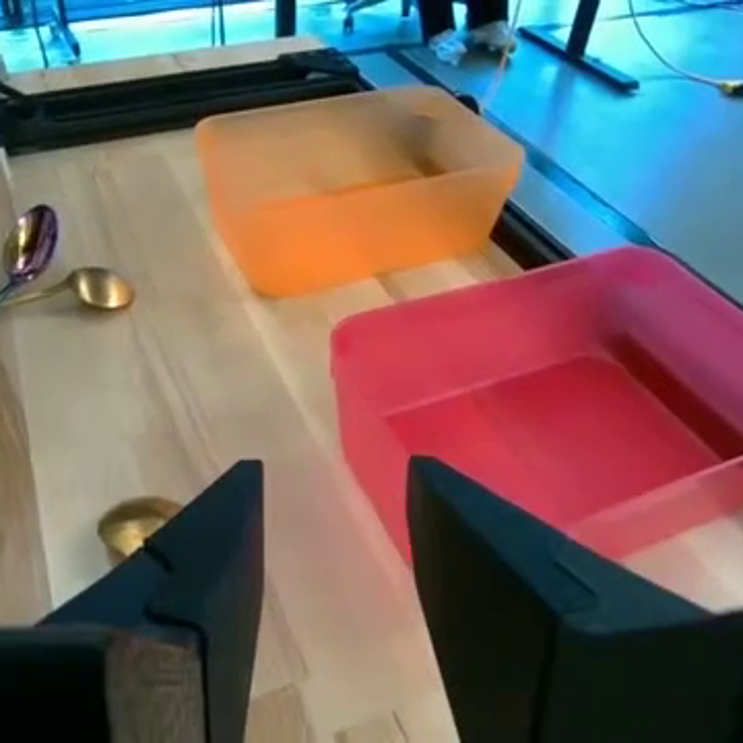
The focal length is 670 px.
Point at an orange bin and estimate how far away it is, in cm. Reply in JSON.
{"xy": [347, 217], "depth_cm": 39.1}
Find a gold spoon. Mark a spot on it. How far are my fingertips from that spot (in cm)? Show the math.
Where the fingertips would meet: at (339, 487), depth ≈ 10.9 cm
Gold spoon: at (131, 523), depth ≈ 29.2 cm
Forward = object depth − fingertip depth = 29.2 − 10.9 = 18.3 cm
Right of the fingertips ≈ -7.3 cm
Down from the fingertips ≈ 4.7 cm
Straight-line distance = √(forward² + right² + down²) = √(18.3² + (-7.3)² + 4.7²) = 20.3 cm
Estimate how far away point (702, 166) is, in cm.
229.4
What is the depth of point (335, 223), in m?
0.39
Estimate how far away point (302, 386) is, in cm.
36.4
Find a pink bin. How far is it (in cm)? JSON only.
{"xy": [585, 380], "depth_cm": 36.1}
